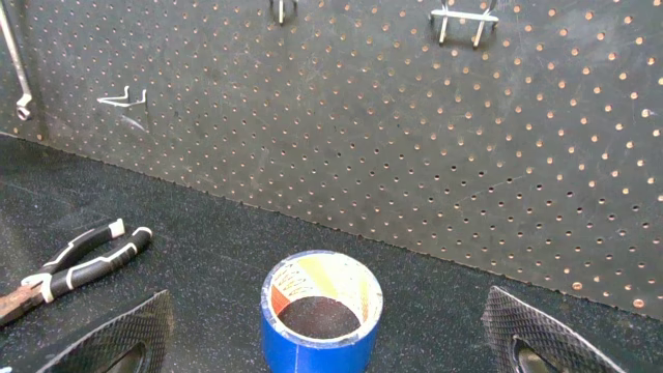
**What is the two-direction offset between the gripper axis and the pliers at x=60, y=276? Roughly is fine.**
left by 23 centimetres; down by 12 centimetres

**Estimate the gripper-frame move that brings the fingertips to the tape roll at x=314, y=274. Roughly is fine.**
left by 2 centimetres; down by 13 centimetres; forward by 15 centimetres

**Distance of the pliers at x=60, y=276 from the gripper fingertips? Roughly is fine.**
29 centimetres

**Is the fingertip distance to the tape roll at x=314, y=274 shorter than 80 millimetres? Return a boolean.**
false

